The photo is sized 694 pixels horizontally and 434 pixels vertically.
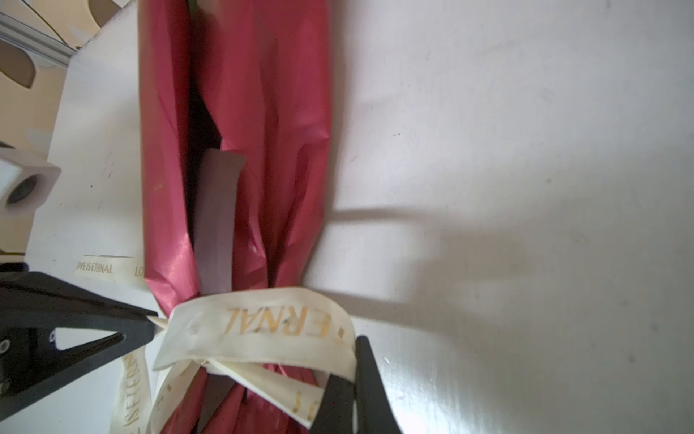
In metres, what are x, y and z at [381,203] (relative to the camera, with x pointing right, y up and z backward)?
(0.014, 0.004, -0.128)

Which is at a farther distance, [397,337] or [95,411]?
[95,411]

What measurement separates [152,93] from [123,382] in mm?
195

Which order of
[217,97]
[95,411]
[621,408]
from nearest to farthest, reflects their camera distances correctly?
[621,408] → [217,97] → [95,411]

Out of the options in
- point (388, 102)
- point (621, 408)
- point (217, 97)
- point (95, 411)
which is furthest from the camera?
point (95, 411)

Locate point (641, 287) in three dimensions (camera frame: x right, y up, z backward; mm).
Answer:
(98, -24, -82)

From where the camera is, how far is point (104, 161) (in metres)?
0.330

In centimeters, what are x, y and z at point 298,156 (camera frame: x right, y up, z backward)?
(-3.0, 2.8, -13.1)

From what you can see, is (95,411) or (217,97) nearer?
(217,97)

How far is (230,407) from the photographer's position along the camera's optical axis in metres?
0.140

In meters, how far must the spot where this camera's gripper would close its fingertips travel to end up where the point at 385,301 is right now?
0.035

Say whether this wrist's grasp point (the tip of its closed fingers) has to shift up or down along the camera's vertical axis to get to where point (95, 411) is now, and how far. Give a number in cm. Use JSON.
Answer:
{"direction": "down", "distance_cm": 13.6}

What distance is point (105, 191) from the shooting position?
31.3 centimetres

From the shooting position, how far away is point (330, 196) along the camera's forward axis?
143 millimetres

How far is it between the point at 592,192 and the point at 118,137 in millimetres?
470

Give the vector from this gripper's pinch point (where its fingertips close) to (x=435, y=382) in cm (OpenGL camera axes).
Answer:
(3.7, -2.1, -1.5)

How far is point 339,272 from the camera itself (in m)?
0.136

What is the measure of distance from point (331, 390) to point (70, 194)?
21.10 inches

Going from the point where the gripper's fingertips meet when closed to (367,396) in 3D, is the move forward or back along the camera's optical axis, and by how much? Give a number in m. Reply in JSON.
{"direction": "back", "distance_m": 0.030}

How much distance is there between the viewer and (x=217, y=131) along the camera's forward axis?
0.381ft

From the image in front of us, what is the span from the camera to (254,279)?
0.122 m

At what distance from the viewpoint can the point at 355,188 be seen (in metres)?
0.136

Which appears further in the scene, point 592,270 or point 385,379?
point 385,379

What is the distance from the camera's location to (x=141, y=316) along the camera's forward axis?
0.567 feet

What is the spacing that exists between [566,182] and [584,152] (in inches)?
0.49

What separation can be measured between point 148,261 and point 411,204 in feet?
0.443
